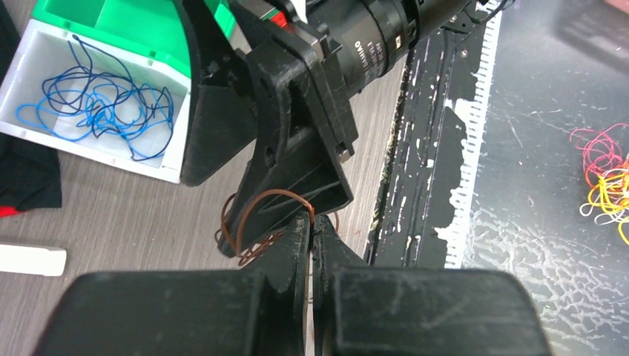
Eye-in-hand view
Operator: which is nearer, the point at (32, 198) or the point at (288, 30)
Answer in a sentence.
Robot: Depth-wise, of the point at (32, 198) and the point at (288, 30), the nearer is the point at (288, 30).
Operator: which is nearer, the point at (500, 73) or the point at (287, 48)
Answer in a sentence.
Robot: Depth-wise, of the point at (500, 73) and the point at (287, 48), the nearer is the point at (287, 48).
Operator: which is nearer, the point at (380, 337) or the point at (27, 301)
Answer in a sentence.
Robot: Depth-wise, of the point at (380, 337) and the point at (27, 301), the nearer is the point at (380, 337).
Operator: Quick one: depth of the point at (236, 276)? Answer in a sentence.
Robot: The estimated depth of the point at (236, 276) from the camera is 0.034 meters.
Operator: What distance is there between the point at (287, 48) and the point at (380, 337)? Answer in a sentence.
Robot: The straight-line distance between the point at (287, 48) and the point at (380, 337) is 0.103 meters.
